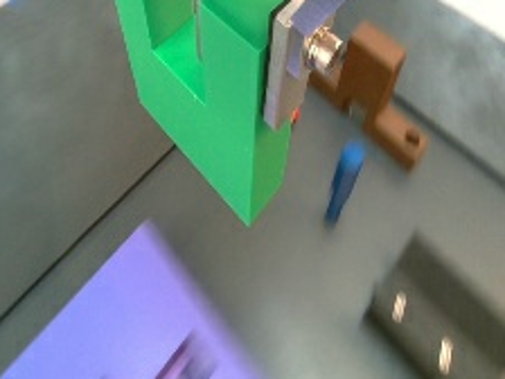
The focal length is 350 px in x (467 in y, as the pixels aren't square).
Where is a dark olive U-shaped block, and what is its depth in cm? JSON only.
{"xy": [454, 328], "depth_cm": 35.7}
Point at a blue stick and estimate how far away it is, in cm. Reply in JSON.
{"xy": [346, 181], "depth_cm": 35.9}
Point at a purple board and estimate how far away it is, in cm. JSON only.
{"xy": [113, 339], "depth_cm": 31.9}
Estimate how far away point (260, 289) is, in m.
0.391
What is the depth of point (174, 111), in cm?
21.2
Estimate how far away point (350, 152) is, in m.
0.346
